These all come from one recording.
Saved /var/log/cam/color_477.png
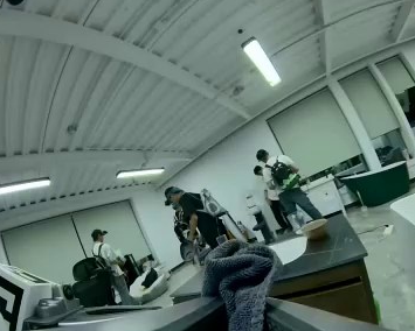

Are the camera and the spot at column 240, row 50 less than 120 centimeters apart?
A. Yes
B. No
B. No
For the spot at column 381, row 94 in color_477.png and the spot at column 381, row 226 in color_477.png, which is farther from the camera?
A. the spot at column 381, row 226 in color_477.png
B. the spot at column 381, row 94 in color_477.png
B. the spot at column 381, row 94 in color_477.png
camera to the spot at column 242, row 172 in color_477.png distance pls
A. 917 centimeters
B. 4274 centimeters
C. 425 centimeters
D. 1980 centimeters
C. 425 centimeters
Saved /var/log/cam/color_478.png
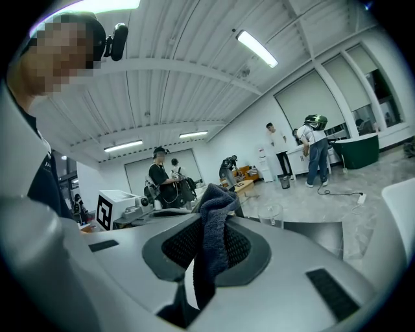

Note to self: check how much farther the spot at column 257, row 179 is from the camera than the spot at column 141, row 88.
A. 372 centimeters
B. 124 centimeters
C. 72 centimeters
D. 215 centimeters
D. 215 centimeters
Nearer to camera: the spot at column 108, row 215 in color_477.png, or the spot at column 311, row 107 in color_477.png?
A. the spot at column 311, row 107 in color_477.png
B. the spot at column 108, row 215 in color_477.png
A. the spot at column 311, row 107 in color_477.png
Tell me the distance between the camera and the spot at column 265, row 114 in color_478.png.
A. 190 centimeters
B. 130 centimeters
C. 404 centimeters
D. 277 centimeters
D. 277 centimeters
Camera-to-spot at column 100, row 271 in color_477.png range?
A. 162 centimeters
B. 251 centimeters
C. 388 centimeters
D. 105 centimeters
A. 162 centimeters
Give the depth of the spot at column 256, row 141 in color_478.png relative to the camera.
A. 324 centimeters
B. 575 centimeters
A. 324 centimeters
